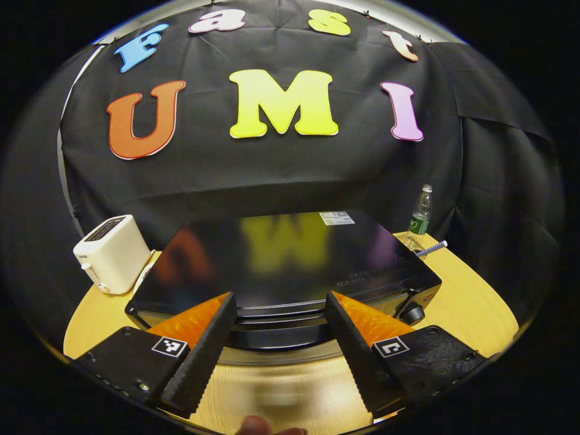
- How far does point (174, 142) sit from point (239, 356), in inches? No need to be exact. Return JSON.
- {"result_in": 23}
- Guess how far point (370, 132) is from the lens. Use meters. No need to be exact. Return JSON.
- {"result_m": 0.54}
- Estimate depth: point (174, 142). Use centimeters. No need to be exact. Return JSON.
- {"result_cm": 46}
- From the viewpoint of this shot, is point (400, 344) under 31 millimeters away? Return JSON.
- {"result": false}
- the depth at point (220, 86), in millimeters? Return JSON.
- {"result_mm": 422}
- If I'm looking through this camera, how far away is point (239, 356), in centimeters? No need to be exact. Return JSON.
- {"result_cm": 14}
